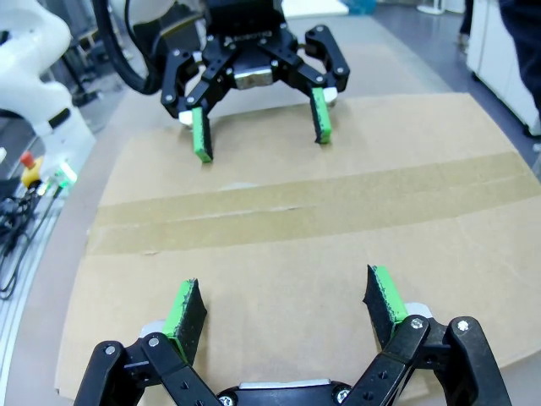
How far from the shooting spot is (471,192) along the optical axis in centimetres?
16.9

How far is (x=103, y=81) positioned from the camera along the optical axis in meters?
2.98

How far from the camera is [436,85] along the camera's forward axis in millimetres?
1801

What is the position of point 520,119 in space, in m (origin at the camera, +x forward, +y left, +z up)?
(1.462, -1.614, 0.579)

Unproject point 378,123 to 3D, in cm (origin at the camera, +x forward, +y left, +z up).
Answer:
(23.2, -8.7, 6.9)

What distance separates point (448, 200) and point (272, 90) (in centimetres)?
40.8

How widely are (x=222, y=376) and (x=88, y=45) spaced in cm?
412.5

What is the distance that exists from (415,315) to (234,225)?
11.6cm

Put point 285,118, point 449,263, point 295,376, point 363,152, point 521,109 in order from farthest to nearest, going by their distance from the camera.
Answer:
point 521,109
point 285,118
point 363,152
point 449,263
point 295,376

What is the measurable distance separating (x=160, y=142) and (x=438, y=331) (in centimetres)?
25.0

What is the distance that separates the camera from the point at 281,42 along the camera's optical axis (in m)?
0.22

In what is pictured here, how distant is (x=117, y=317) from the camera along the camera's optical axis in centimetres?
14.9

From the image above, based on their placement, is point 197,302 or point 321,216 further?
point 321,216

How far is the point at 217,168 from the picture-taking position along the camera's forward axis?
0.22m

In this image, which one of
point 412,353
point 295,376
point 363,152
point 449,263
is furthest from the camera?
point 363,152

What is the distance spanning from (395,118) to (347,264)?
0.14 meters

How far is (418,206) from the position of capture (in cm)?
16.9

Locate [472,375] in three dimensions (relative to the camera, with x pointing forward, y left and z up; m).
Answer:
(0.062, -0.055, -0.045)

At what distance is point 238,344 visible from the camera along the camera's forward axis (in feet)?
0.44

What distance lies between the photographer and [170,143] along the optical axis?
0.25m

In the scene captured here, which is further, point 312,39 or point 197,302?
point 312,39

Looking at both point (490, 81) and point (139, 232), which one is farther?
point (490, 81)

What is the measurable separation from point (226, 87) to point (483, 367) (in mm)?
252
